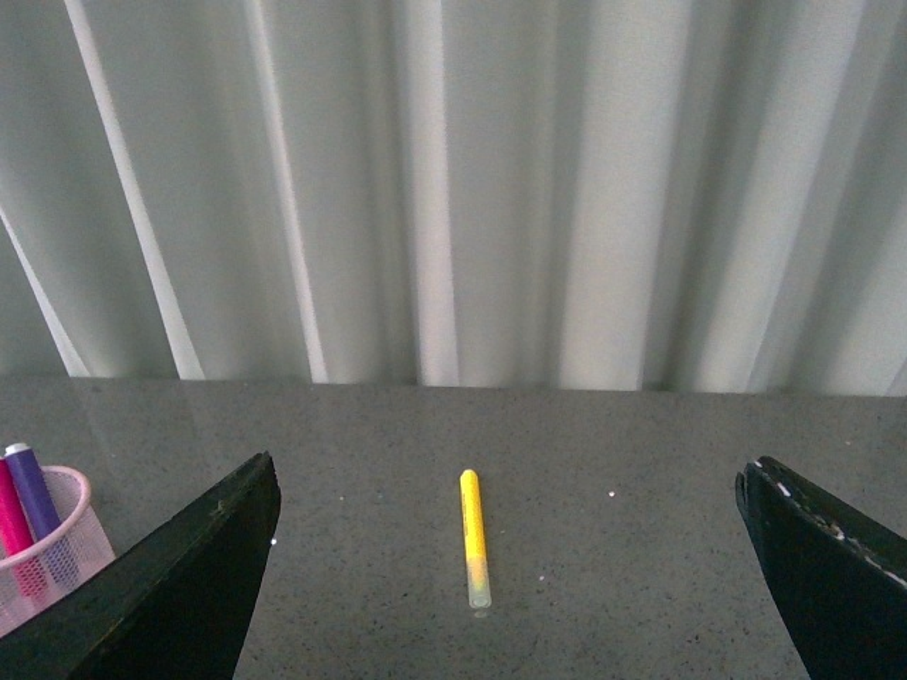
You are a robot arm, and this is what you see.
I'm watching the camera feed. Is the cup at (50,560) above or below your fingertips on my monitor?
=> below
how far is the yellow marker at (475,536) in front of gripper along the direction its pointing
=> 23.5 cm
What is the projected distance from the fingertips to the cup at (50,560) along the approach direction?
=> 15.3 cm
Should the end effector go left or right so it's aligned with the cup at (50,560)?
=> left
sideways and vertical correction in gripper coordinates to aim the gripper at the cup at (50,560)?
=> left by 25.5 cm and down by 21.4 cm
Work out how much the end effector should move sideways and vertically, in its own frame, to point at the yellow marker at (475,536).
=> right by 0.8 cm and down by 28.3 cm
